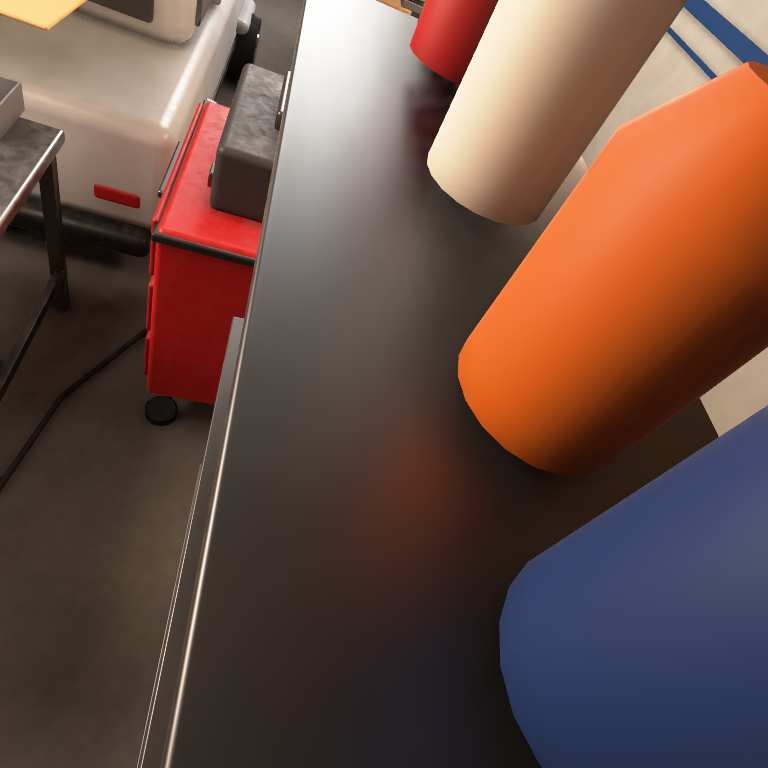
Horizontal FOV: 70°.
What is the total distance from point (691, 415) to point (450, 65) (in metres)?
0.431

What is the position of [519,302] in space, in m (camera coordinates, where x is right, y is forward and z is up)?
(0.065, 0.263, 0.039)

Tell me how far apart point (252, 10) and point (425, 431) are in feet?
15.756

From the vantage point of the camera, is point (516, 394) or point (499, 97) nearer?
point (516, 394)

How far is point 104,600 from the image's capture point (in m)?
1.844

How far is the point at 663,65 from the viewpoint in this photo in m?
4.102

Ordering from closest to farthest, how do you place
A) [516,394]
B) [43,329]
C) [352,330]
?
[516,394]
[352,330]
[43,329]

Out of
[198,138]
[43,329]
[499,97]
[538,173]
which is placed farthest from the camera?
[43,329]

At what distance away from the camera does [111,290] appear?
2631 mm

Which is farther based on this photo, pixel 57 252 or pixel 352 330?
pixel 57 252

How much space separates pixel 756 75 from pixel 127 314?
9.028 ft

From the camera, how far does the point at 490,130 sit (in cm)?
39.2

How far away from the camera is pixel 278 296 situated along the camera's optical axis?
1.072ft

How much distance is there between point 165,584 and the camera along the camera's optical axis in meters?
1.941

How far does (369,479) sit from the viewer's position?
272 mm

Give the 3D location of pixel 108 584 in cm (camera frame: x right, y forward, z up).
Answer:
(-94.8, 187.7, -69.0)

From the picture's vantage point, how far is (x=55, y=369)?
7.489 ft

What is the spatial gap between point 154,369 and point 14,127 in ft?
3.005

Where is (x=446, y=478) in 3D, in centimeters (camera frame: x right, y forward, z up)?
(3.3, 29.0, -5.0)

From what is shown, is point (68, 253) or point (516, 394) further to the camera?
point (68, 253)

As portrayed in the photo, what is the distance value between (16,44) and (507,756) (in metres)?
2.991

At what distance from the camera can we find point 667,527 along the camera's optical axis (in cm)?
16.0

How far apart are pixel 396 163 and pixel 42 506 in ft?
6.630
